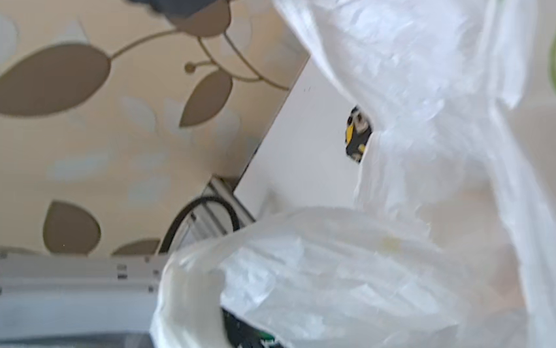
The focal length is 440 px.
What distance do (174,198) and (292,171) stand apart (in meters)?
0.244

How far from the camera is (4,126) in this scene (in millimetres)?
679

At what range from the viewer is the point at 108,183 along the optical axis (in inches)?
30.21

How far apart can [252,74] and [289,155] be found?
0.175m

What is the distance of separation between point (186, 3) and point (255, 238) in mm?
102

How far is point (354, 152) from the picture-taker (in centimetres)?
55.7

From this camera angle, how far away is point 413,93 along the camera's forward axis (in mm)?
222

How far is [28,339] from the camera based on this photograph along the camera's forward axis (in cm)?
42.7

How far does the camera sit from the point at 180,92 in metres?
0.755

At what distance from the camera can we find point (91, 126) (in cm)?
72.1

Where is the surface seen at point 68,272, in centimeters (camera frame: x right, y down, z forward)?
(-17.0, 7.7, 44.4)

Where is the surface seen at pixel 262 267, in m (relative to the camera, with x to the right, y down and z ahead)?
(-0.004, 0.040, 0.216)

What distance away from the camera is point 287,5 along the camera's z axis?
0.220 meters

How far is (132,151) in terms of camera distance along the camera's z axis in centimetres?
76.2

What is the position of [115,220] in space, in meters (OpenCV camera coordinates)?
(-0.242, 0.065, 0.797)
